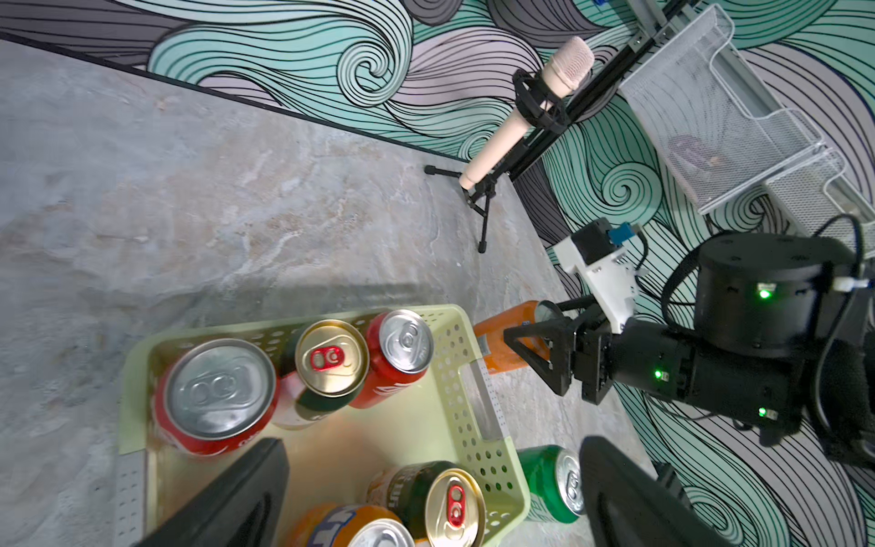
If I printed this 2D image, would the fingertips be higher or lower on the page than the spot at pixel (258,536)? higher
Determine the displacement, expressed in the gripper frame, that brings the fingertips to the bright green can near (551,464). right: 11.9 cm; down: 20.2 cm; forward: 13.1 cm
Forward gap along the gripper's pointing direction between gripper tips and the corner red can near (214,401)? 6.3 cm
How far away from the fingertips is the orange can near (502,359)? 28.8 cm
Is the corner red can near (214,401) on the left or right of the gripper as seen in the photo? left
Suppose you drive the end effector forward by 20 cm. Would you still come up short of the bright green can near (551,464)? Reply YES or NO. NO
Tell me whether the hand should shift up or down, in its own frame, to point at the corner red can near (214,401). down
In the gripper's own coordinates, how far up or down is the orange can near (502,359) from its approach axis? down: 15.9 cm
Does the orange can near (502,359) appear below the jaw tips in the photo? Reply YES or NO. NO
